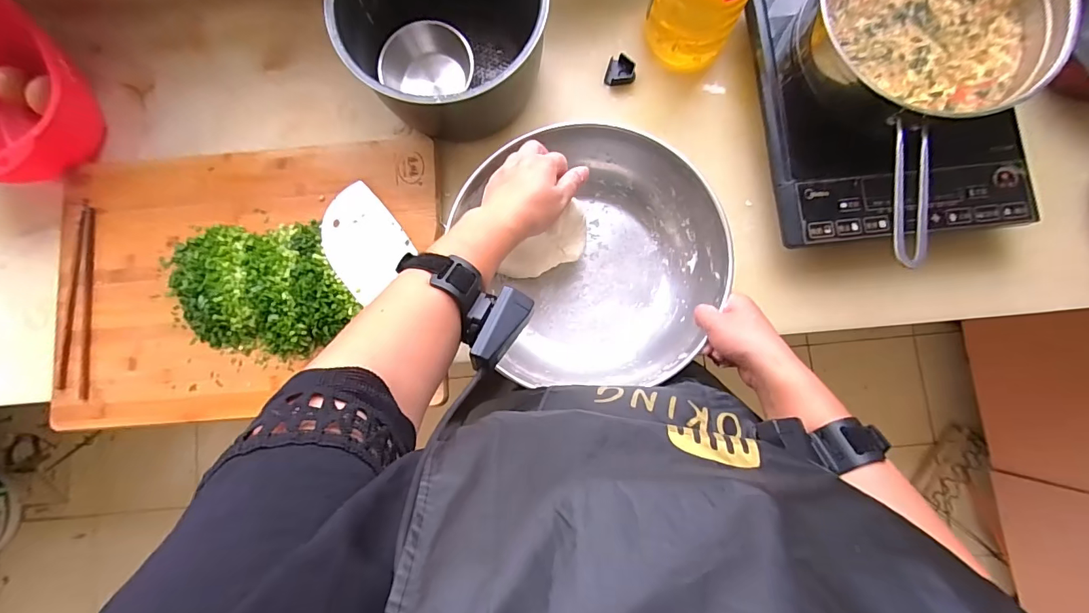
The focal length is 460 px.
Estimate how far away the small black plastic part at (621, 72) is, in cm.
60.4
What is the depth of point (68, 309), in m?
0.576
